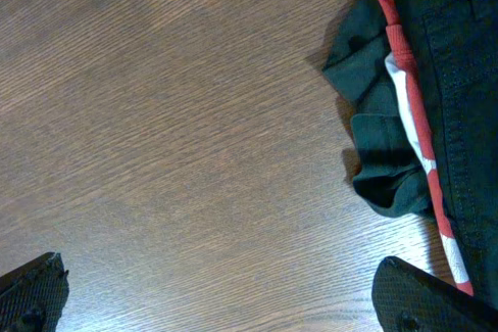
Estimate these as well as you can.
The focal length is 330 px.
<question>Determine if the black garment at column 389, row 182 is positioned left of the end effector.</question>
<answer>nope</answer>
<question>How far should I advance the hand so its fingertips are level with the black garment at column 389, row 182? Tell me briefly.</question>
<answer>Something like 13.8 cm.</answer>
